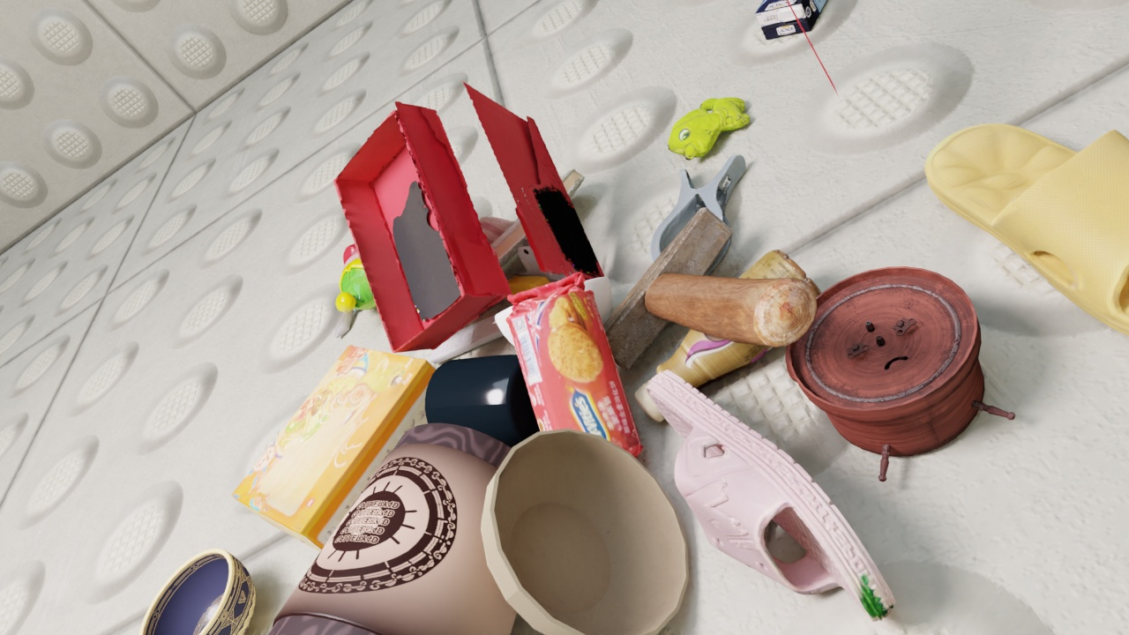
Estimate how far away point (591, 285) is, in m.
0.737
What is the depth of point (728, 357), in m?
0.624
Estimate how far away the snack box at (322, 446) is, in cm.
80.6
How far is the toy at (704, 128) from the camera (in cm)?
89.7
